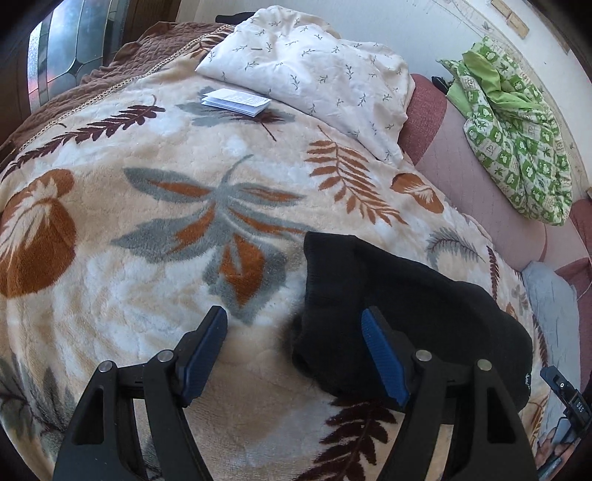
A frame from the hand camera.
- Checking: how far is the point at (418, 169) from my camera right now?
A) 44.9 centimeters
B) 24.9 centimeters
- A
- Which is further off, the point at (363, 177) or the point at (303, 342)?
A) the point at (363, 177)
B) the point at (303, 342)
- A
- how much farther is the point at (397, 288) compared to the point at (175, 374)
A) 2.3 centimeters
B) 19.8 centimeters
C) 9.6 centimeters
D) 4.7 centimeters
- C
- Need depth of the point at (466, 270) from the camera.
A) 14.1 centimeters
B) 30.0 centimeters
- B
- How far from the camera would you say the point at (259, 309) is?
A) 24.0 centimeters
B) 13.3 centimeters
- B
